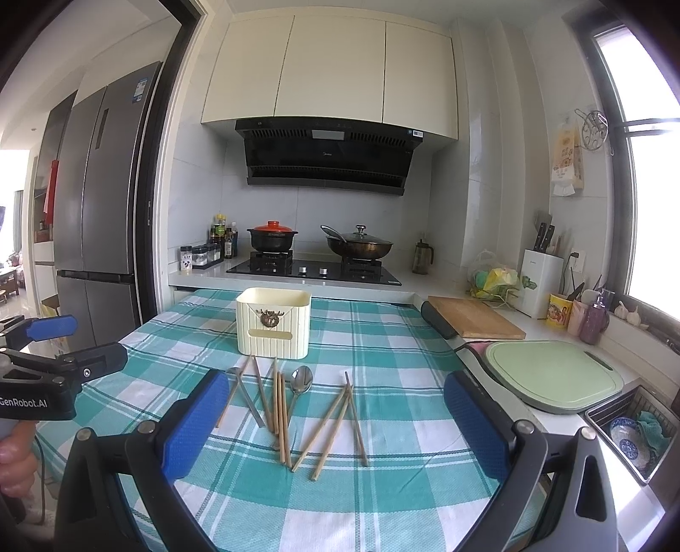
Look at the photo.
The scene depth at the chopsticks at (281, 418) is 368 millimeters.
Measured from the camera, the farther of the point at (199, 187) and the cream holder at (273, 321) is the point at (199, 187).
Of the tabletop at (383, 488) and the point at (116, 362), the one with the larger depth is the tabletop at (383, 488).
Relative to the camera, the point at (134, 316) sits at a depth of 939 millimeters.
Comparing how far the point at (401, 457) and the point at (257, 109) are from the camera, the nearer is the point at (401, 457).
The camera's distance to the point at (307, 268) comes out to 1213 millimeters.
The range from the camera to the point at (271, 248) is 1193 millimeters.
